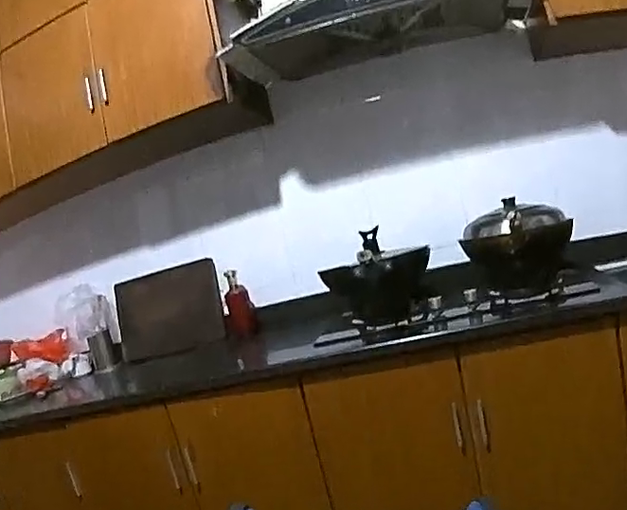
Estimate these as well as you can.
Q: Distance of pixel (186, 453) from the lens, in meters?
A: 1.459 meters.
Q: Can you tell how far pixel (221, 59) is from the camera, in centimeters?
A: 160.1 centimeters.
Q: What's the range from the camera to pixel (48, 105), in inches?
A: 69.7 inches.
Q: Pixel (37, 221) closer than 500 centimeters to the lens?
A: Yes.
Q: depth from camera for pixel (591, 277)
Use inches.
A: 58.4 inches.
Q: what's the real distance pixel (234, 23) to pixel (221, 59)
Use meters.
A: 0.269 meters.
